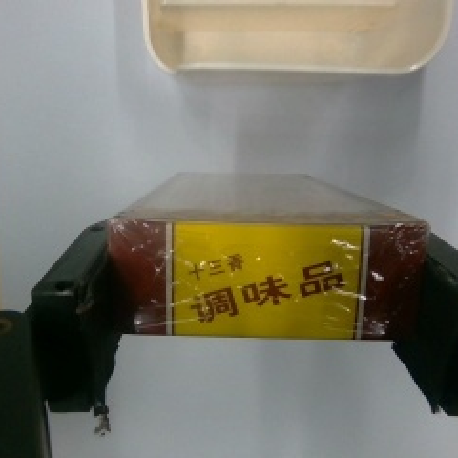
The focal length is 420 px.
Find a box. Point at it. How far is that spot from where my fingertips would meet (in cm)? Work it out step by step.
Where the fingertips would meet: at (244, 252), depth ≈ 11.2 cm
Box: at (252, 254), depth ≈ 7.7 cm
Forward = object depth − fingertip depth = 7.7 − 11.2 = -3.5 cm
Right of the fingertips ≈ -0.1 cm
Down from the fingertips ≈ -0.2 cm
Distance = √(forward² + right² + down²) = √((-3.5)² + (-0.1)² + (-0.2)²) = 3.5 cm
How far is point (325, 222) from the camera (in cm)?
7.7
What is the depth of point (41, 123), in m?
0.28
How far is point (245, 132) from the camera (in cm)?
28.4
